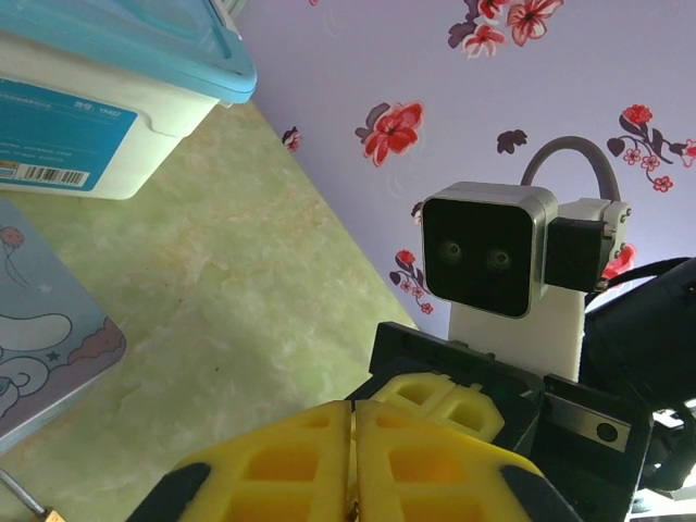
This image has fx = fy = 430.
What's the z-distance of the spot at 545,398 from the camera? The spot at 545,398 sits about 15.2 cm away.
Which has the larger distance to the camera, the spot at 415,202 or the spot at 157,270? The spot at 415,202, it's more distant.
The spot at 586,40 and the spot at 531,221: distance? The distance is about 54.9 cm.
Distance of the spot at 586,40 from the lens? About 54.3 cm.
Based on this photo, what's the distance between the spot at 149,380 and the spot at 415,202? Close to 48.6 cm.
Let me know the depth of the spot at 74,487. Maybe 26.4 cm.
Which is closest to the camera between the spot at 531,221 and the spot at 149,380? The closer one is the spot at 531,221.
What distance is there between the spot at 157,270 and the spot at 545,398? My estimate is 35.0 cm.
